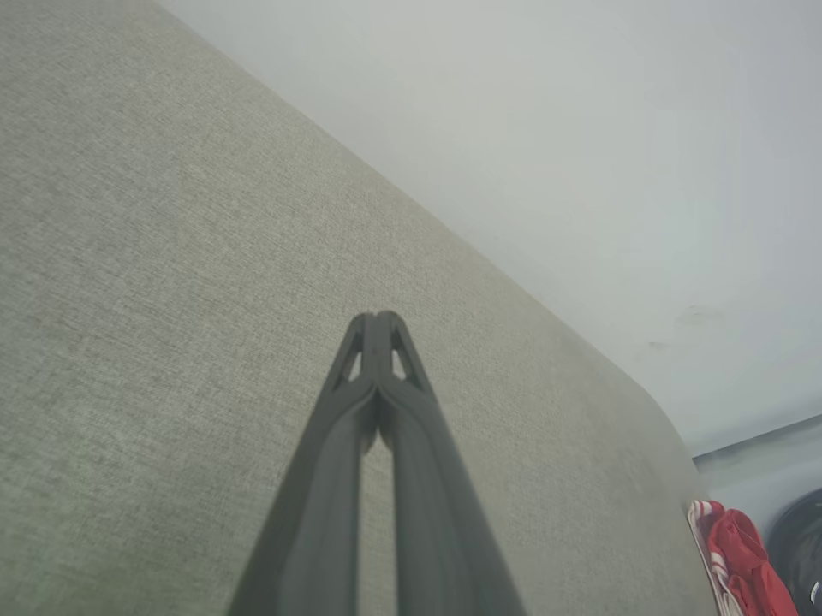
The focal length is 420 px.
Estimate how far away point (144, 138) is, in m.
0.236
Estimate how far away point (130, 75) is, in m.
0.262
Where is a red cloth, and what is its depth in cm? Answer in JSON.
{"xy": [737, 553], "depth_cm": 41.7}
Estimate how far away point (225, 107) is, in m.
0.312
